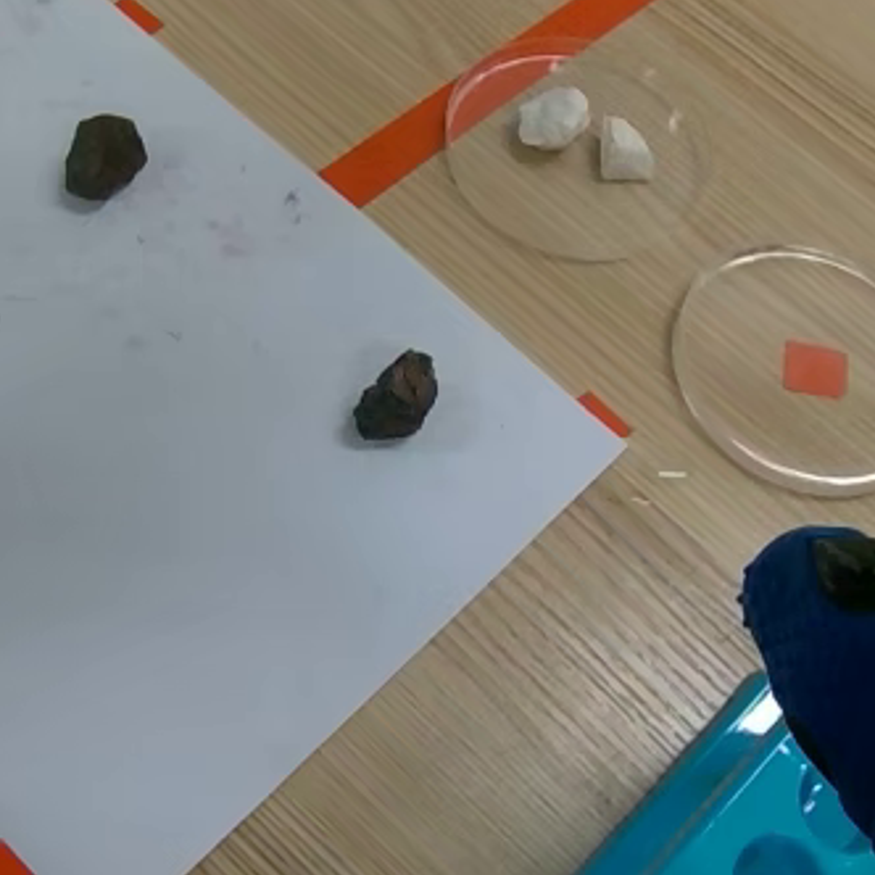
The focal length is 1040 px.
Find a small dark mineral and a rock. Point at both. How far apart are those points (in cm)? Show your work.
Small dark mineral: at (396, 404), depth ≈ 30.5 cm
Rock: at (554, 119), depth ≈ 35.8 cm
Offset in the image plane ≈ 11.9 cm
Depth offset = 35.8 - 30.5 = 5.3 cm
Total distance = √(offset in the image plane² + depth offset²) = √(11.9² + 5.3²) = 13.0 cm
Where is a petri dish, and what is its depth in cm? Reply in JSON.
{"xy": [813, 372], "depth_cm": 35.0}
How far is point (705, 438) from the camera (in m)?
0.334
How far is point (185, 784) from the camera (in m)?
0.273
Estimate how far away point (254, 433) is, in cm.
31.3
